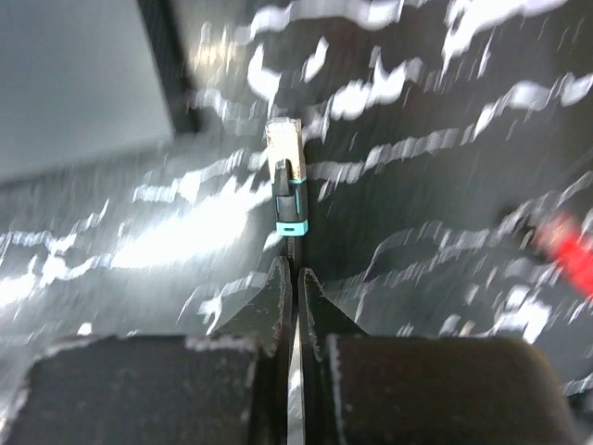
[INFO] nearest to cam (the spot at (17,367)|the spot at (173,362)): the spot at (173,362)
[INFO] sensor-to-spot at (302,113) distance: 14 cm
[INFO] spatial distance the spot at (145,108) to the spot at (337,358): 11 cm
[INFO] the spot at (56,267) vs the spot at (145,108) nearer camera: the spot at (145,108)
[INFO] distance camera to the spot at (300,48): 13 cm
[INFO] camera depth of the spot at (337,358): 3 cm
